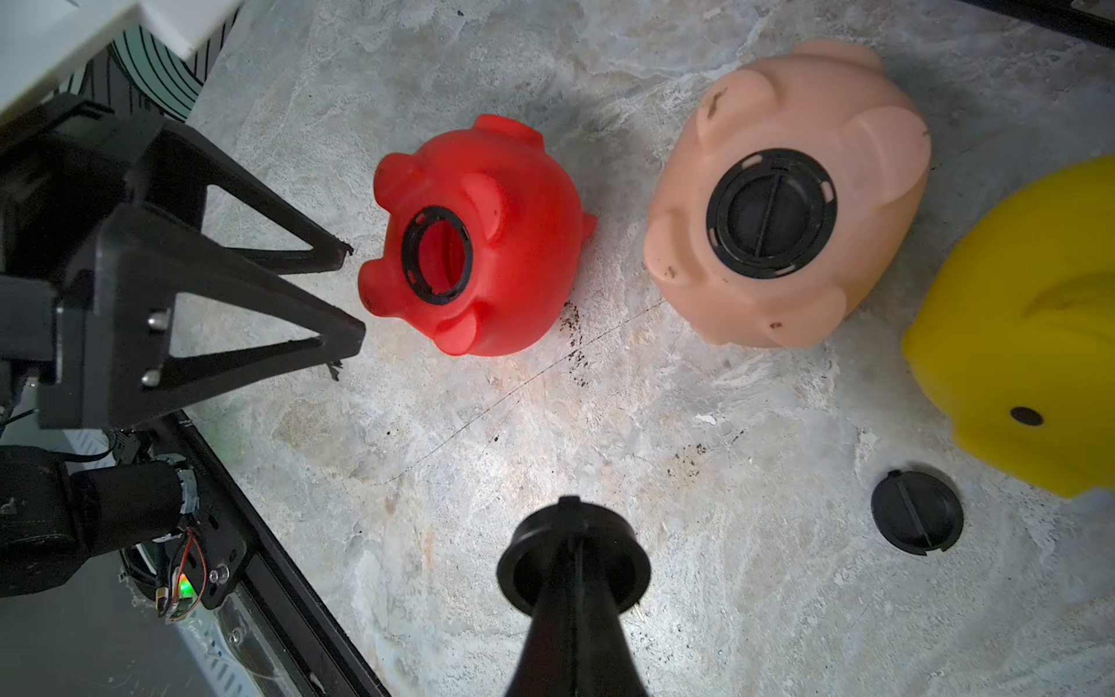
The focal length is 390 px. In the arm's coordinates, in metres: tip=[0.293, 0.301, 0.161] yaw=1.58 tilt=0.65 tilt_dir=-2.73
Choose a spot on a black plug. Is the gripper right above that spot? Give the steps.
Black plug: pixel (531, 532)
Where the gripper would land: (640, 466)
Offset right in the image ≈ -0.006 m
Offset up in the image ≈ 0.010 m (as if seen from straight overhead; perspective puts the point's pixel below the landing spot)
Image right, in the arm's axes = (cos(yaw), sin(yaw)) = (cos(1.58), sin(1.58)) = (-0.009, 1.000)
Image up, in the arm's axes = (-sin(yaw), cos(yaw)) = (-1.000, -0.009)
Move = offset right × image right + offset up × image up = -0.006 × (-0.009, 1.000) + 0.010 × (-1.000, -0.009) = (-0.010, -0.006) m
New position = tip + move = (0.293, 0.301) + (-0.010, -0.006) = (0.283, 0.295) m
Distance to move = √((-0.010)² + (-0.006)²) = 0.012 m
Lined up (within 0.02 m)? 0.012 < 0.02, so yes
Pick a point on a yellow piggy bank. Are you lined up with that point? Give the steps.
Yellow piggy bank: pixel (1025, 337)
Where the gripper would land: (640, 466)
Offset right in the image ≈ 0.136 m
Offset up in the image ≈ 0.058 m
Image right, in the arm's axes = (cos(yaw), sin(yaw)) = (cos(1.58), sin(1.58)) = (-0.009, 1.000)
Image up, in the arm's axes = (-sin(yaw), cos(yaw)) = (-1.000, -0.009)
Move = offset right × image right + offset up × image up = 0.136 × (-0.009, 1.000) + 0.058 × (-1.000, -0.009) = (-0.059, 0.135) m
New position = tip + move = (0.293, 0.301) + (-0.059, 0.135) = (0.234, 0.436) m
Distance to move = √((-0.059)² + 0.135²) = 0.147 m
Lined up (within 0.02 m)? 0.147 ≥ 0.02, so no
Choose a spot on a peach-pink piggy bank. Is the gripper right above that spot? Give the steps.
Peach-pink piggy bank: pixel (784, 230)
Where the gripper would land: (640, 466)
Offset right in the image ≈ 0.065 m
Offset up in the image ≈ 0.097 m
Image right, in the arm's axes = (cos(yaw), sin(yaw)) = (cos(1.58), sin(1.58)) = (-0.009, 1.000)
Image up, in the arm's axes = (-sin(yaw), cos(yaw)) = (-1.000, -0.009)
Move = offset right × image right + offset up × image up = 0.065 × (-0.009, 1.000) + 0.097 × (-1.000, -0.009) = (-0.098, 0.064) m
New position = tip + move = (0.293, 0.301) + (-0.098, 0.064) = (0.195, 0.365) m
Distance to move = √((-0.098)² + 0.064²) = 0.117 m
Lined up (within 0.02 m)? 0.117 ≥ 0.02, so no
